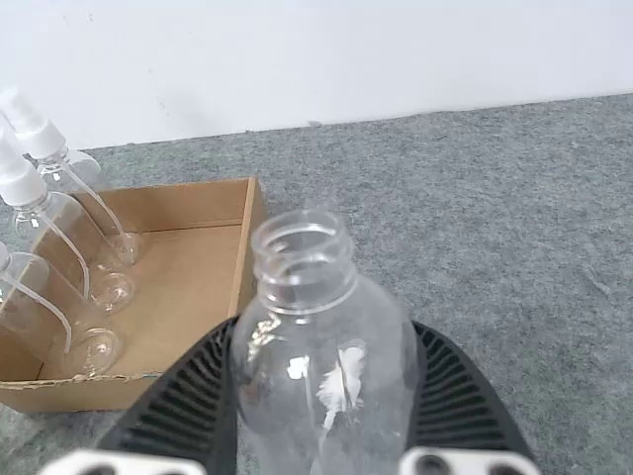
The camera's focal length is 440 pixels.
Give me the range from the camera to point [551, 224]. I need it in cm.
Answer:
34.9 centimetres
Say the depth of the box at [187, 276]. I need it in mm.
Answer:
346 millimetres
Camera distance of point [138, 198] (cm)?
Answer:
35.1 centimetres
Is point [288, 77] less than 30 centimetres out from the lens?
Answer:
no
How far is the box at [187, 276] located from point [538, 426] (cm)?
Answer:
25.8 centimetres
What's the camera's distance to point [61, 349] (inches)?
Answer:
12.7 inches
